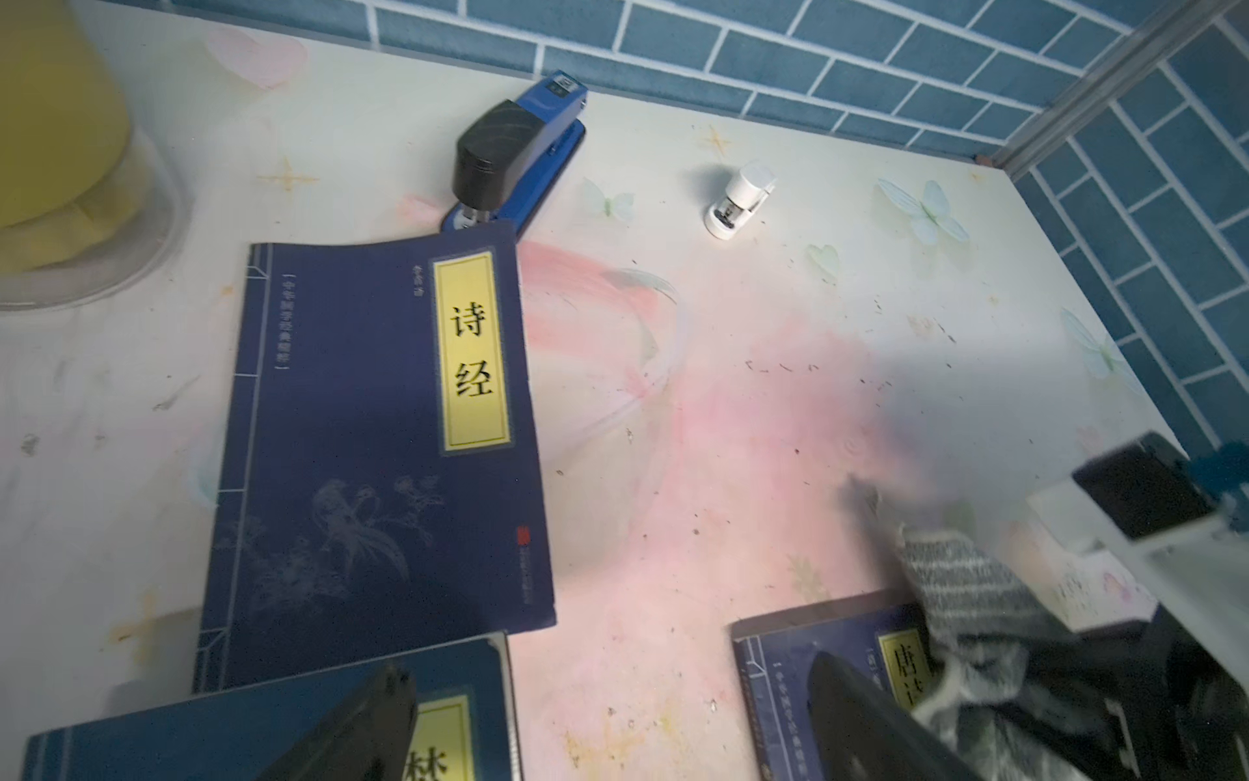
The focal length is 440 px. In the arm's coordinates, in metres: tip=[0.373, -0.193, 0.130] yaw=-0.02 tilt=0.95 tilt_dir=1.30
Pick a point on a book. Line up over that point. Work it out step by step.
Book: at (379, 532)
Where the gripper would land: (526, 650)
Error right in the image ≈ -0.067 m
Error up in the image ≈ 0.042 m
Image right, in the arm's axes = (cos(yaw), sin(yaw)) = (cos(-0.02), sin(-0.02)) = (1.000, -0.020)
Image up, in the arm's axes = (-sin(yaw), cos(yaw)) = (0.020, 1.000)
Move = error right × image right + error up × image up = -0.067 × (1.000, -0.020) + 0.042 × (0.020, 1.000) = (-0.066, 0.043) m
Target = tip + move = (0.373, -0.193) + (-0.066, 0.043) = (0.307, -0.150) m
Length of the move = √((-0.066)² + 0.043²) = 0.079 m
Already lined up (within 0.02 m)? 0.079 ≥ 0.02, so no
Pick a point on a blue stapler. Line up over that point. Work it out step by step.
Blue stapler: at (514, 153)
Where the gripper would land: (526, 650)
Error right in the image ≈ -0.033 m
Error up in the image ≈ 0.210 m
Image right, in the arm's axes = (cos(yaw), sin(yaw)) = (cos(-0.02), sin(-0.02)) = (1.000, -0.020)
Image up, in the arm's axes = (-sin(yaw), cos(yaw)) = (0.020, 1.000)
Move = error right × image right + error up × image up = -0.033 × (1.000, -0.020) + 0.210 × (0.020, 1.000) = (-0.029, 0.211) m
Target = tip + move = (0.373, -0.193) + (-0.029, 0.211) = (0.344, 0.018) m
Length of the move = √((-0.029)² + 0.211²) = 0.213 m
Already lined up (within 0.02 m)? 0.213 ≥ 0.02, so no
